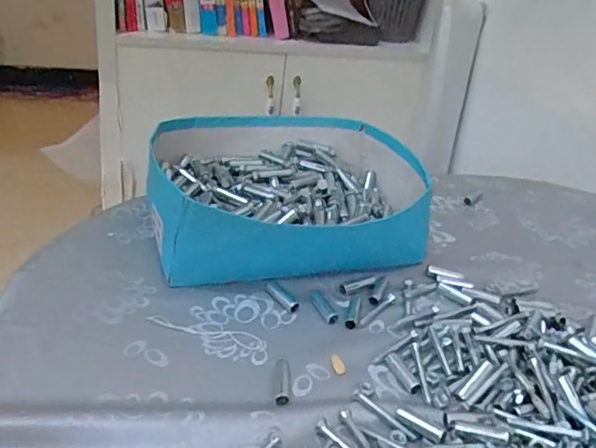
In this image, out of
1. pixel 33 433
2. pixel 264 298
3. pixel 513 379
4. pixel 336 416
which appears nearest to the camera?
pixel 33 433

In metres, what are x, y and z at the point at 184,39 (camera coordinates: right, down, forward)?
(-0.232, -0.378, 1.176)

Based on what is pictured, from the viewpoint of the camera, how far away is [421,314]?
1.815 feet

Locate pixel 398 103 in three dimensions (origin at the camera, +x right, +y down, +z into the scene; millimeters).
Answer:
(245, -293, 1398)

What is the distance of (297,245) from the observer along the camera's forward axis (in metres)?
0.544

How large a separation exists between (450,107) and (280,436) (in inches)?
44.92

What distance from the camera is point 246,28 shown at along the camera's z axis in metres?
1.348

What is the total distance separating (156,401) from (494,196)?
22.28 inches

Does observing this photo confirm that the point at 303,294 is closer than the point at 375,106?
Yes

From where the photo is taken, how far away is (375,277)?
59.5 centimetres

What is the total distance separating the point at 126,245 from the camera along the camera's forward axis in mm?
607

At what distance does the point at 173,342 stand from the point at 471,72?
112.3cm

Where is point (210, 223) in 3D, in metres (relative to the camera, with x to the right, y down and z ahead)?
(-0.079, 0.000, 0.520)

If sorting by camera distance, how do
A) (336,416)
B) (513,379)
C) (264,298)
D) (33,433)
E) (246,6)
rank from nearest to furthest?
(33,433), (336,416), (513,379), (264,298), (246,6)

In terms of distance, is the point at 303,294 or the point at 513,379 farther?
the point at 303,294

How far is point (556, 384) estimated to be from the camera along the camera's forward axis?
45.5 cm

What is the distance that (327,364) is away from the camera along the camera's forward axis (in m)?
0.484

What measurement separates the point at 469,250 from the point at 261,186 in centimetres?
25.4

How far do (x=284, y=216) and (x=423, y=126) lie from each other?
0.932 metres

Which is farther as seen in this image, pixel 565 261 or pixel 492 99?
pixel 492 99

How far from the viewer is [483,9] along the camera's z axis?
1.296 meters

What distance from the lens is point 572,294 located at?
2.023ft
